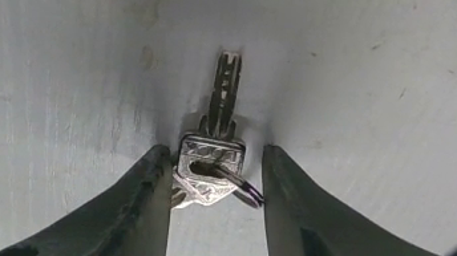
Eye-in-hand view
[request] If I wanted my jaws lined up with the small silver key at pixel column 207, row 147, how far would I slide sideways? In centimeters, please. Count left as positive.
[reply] 0.3
